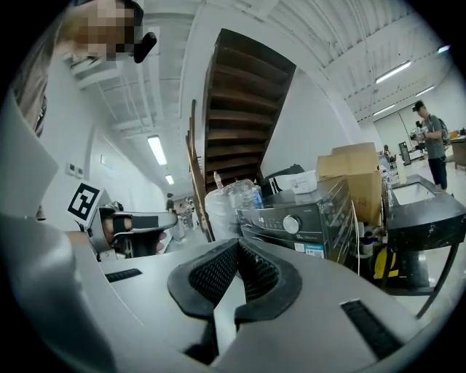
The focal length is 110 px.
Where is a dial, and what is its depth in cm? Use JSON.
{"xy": [291, 225], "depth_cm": 34.6}
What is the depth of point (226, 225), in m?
1.07
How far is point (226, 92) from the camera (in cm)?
109.2
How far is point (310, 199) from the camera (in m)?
0.35
